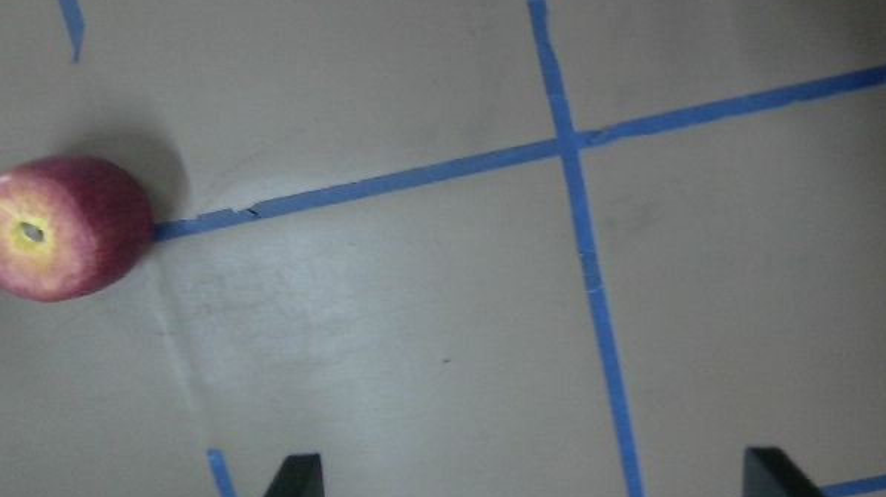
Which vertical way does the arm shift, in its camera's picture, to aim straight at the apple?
up

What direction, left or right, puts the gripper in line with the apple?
left

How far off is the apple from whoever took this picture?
328 mm

